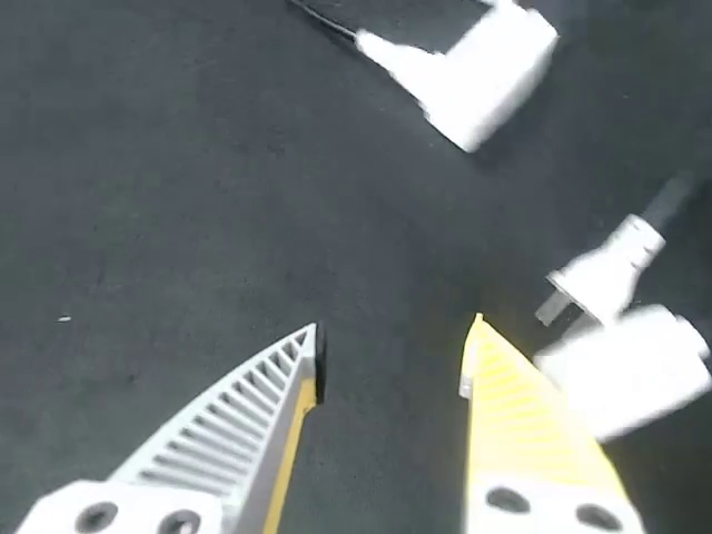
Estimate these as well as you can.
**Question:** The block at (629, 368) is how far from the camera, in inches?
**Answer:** The camera is 6.8 inches from the block at (629, 368).

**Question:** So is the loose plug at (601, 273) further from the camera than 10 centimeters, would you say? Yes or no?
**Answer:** Yes.

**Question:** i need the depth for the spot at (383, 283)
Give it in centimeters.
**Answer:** Around 20.5 centimeters.

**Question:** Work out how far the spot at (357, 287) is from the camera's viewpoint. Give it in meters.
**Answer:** Depth: 0.206 meters.

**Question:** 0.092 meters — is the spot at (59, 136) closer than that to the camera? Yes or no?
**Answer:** No.

